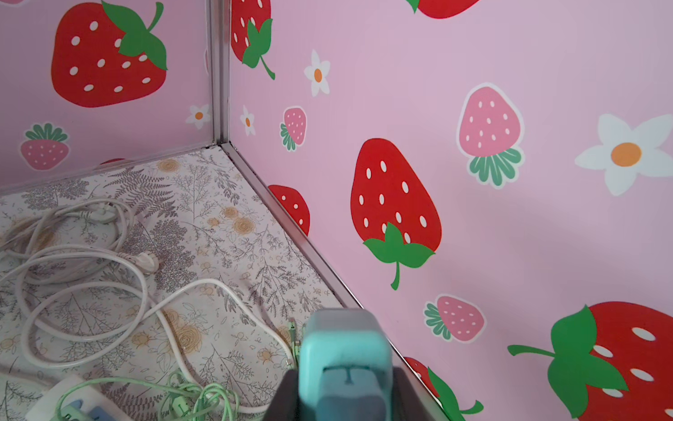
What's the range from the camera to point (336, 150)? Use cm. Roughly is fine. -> ~50cm
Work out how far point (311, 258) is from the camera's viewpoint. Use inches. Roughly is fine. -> ~24in
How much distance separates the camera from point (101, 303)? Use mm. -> ~450mm
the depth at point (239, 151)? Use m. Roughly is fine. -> ~0.76m
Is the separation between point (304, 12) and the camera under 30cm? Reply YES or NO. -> NO
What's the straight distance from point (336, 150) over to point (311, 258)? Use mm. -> ~215mm
